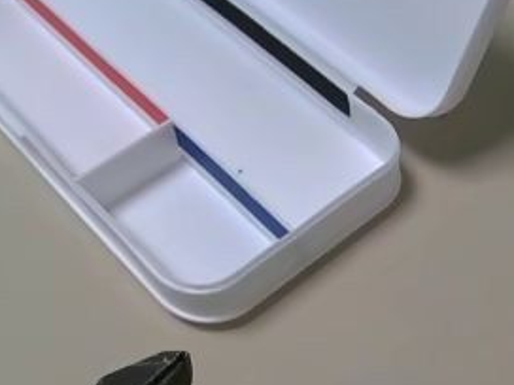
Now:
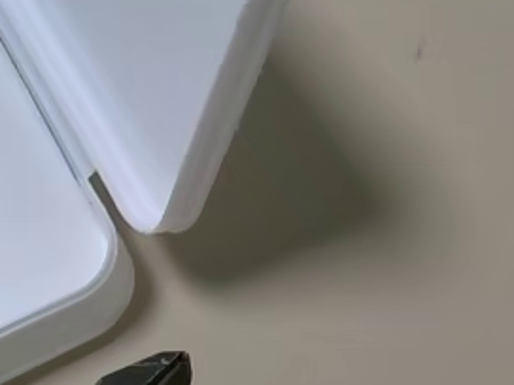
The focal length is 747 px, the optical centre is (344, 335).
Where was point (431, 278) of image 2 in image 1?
[455, 312]
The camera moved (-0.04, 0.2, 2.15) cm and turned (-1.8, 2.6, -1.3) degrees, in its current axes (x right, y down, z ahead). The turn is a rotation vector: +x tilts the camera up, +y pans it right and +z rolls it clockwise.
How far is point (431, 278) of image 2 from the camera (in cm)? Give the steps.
Match in image 1: (455, 312)
Lens distortion: small
With the camera's turn undone = (455, 312) rotated by (1.8, -2.6, 1.3) degrees = (421, 291)
Disparity in y = 291 - 278 = 13 px
Pixels from centre = 291 - 335 = -44 px
Depth = (focal length × move down - pixels from centre × move ahead) / disparity = (747 × 0.2 - (-44) × 2.15) / 13 = (149.4 - (-94.6)) / 13 = 244 / 13 = 18.8 cm
